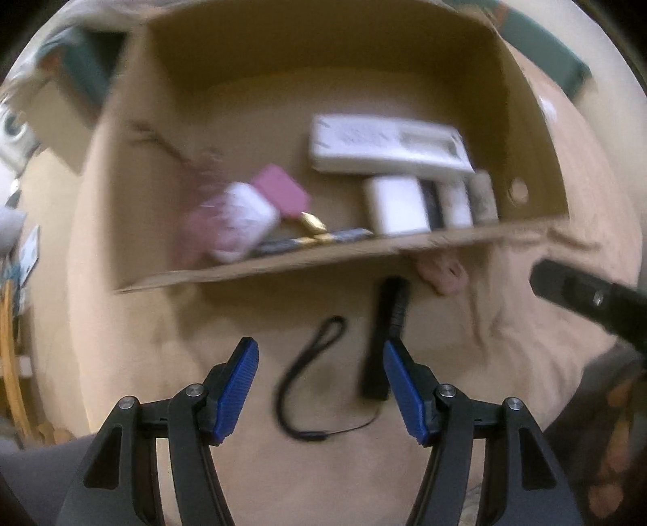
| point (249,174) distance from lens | 0.177 m |
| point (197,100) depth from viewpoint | 0.165 m |
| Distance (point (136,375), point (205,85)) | 0.258 m |
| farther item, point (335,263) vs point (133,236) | point (335,263) |
